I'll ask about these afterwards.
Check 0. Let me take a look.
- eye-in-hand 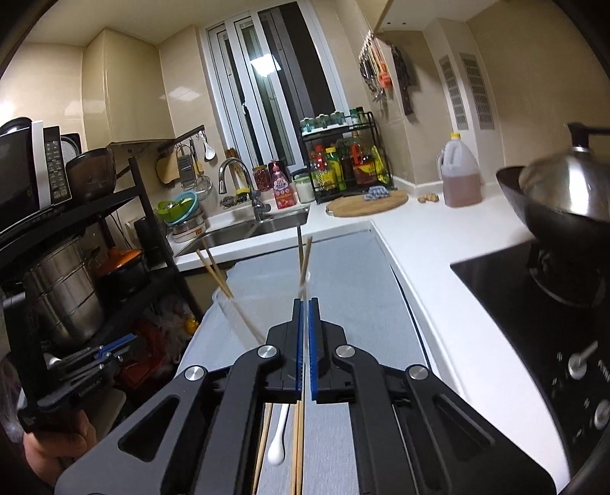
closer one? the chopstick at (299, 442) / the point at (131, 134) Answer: chopstick at (299, 442)
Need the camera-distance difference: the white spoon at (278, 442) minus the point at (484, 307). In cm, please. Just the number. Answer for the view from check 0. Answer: -4.7
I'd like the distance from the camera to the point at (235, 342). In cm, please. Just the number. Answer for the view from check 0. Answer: 44.9
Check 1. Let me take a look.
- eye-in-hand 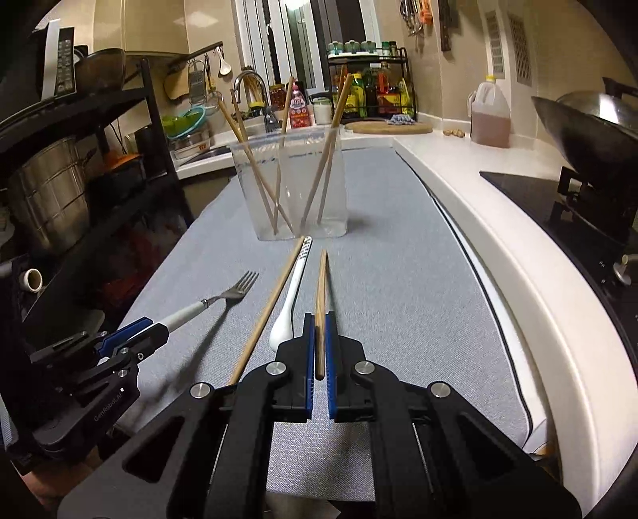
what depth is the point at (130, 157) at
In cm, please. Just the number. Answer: 58.7
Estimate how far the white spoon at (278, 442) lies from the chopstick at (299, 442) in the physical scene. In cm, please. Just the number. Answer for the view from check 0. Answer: 2.7
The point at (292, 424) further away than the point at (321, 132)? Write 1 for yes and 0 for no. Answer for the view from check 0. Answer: 0
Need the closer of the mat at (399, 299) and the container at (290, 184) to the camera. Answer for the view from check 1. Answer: mat
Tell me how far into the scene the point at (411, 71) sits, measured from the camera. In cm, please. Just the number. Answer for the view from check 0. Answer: 61.9
